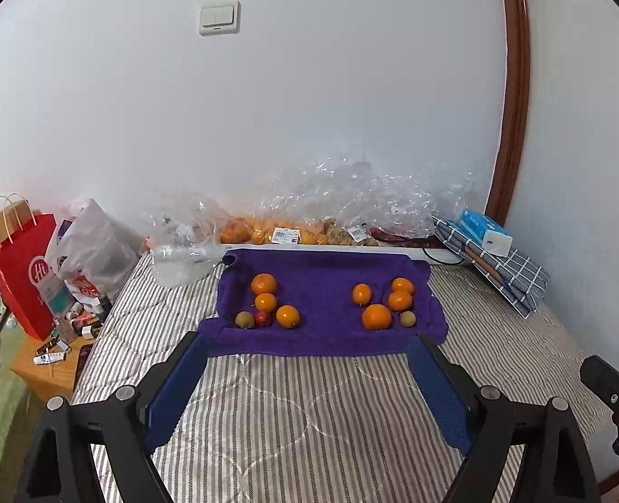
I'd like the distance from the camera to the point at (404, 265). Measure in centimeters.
51.9 centimeters or so.
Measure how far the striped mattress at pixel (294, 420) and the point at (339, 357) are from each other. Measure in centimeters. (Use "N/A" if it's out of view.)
It comes to 11.5 centimeters.
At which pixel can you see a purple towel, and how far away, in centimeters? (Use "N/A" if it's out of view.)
(321, 303), 44.9 centimeters
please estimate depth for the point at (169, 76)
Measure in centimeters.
It's roughly 47.2 centimeters from the lens.
